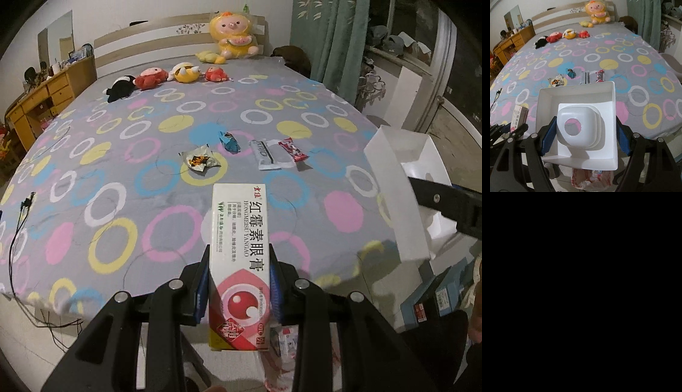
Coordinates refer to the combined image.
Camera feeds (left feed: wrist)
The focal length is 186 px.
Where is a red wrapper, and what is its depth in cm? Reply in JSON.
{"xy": [294, 149], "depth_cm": 39.0}
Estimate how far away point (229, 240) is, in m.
0.10
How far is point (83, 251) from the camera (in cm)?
24.0
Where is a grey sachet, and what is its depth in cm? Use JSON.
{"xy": [267, 154], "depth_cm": 40.2}
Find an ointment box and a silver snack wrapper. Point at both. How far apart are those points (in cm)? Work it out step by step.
Ointment box: pixel (240, 265), depth ≈ 9.4 cm
Silver snack wrapper: pixel (199, 160), depth ≈ 37.6 cm
Offset across the image ≈ 14.9 cm
Depth offset = 37.6 − 9.4 = 28.2 cm
Distance = √(offset across the image² + depth offset²) = √(14.9² + 28.2²) = 31.9 cm
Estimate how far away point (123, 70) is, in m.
1.22
